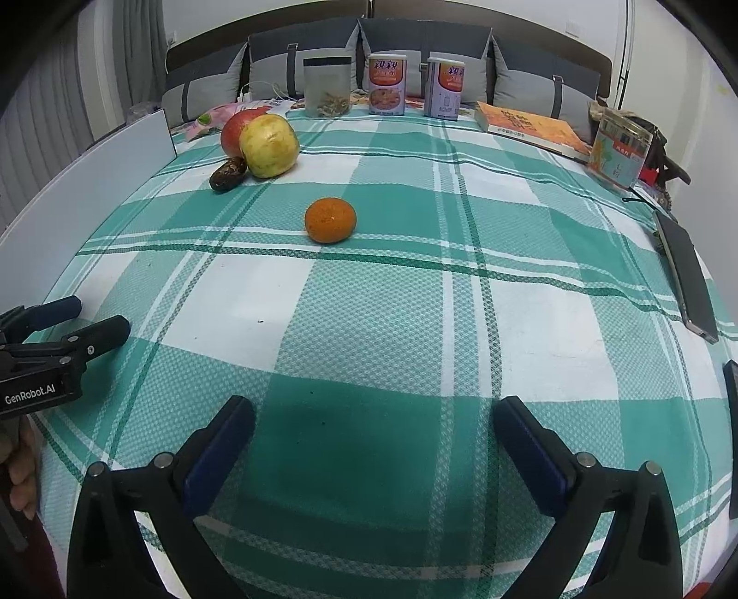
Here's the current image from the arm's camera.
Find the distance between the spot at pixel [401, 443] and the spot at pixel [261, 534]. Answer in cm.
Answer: Somewhere around 6.7cm.
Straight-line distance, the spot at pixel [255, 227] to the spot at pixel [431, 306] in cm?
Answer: They're about 13.8cm apart.
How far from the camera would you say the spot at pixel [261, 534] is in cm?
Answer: The camera is 7.7cm from the spot at pixel [261, 534].
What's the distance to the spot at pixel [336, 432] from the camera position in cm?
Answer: It's 10.5cm away.
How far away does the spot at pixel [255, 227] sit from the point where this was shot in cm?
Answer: 18.8cm, roughly.
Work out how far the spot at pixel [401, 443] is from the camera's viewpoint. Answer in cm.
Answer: Roughly 10.2cm from the viewpoint.
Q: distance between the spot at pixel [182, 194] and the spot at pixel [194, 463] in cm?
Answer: Just about 29.6cm.
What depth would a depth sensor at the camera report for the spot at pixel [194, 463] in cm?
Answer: Around 6.1cm.
